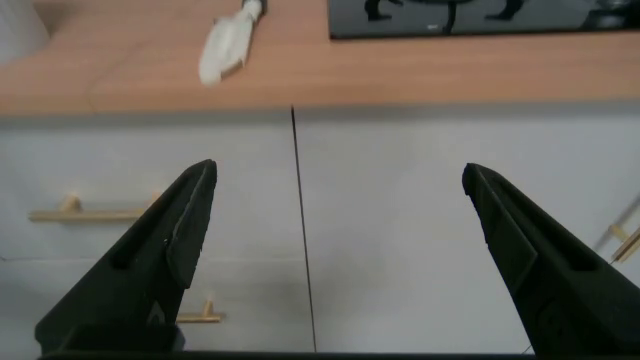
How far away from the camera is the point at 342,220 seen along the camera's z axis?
0.460 meters

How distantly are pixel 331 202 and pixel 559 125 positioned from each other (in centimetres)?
26.8

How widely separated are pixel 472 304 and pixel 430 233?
9.22 inches

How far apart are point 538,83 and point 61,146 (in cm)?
46.4

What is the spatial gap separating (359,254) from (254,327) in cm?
32.4

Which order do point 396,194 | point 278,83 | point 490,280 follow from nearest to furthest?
point 278,83
point 396,194
point 490,280

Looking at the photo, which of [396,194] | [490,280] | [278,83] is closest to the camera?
[278,83]

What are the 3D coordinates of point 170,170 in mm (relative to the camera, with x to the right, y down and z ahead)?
(-165, -9, 373)

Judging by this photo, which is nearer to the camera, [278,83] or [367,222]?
[278,83]

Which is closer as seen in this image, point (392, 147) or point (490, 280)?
point (392, 147)

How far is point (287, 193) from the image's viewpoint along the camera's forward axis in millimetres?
414

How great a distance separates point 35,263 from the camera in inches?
19.41

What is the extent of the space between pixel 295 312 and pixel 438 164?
425mm

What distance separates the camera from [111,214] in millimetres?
411

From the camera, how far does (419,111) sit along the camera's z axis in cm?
33.5

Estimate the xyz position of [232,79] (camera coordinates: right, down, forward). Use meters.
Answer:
(-0.074, -0.087, 0.290)

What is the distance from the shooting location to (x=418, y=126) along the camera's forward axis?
34.9 centimetres

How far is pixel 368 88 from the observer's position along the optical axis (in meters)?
0.286

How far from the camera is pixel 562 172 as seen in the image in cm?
39.5

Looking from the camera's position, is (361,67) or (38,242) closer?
(361,67)

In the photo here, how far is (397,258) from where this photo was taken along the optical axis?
523 mm

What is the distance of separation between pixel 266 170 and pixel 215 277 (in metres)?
0.257

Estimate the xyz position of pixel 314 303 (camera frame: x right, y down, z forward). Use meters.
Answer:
(-0.004, 0.237, 0.623)
